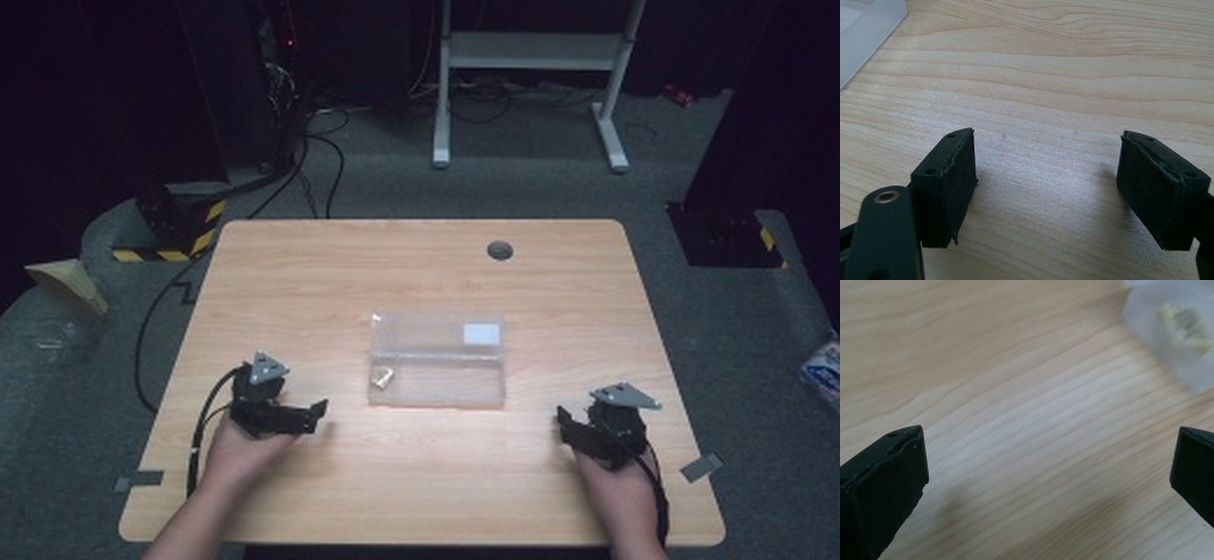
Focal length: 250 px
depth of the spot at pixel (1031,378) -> about 14.0 centimetres
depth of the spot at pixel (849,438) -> about 11.7 centimetres
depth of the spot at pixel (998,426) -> about 12.6 centimetres
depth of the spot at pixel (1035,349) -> about 15.0 centimetres
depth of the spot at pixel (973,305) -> about 16.4 centimetres
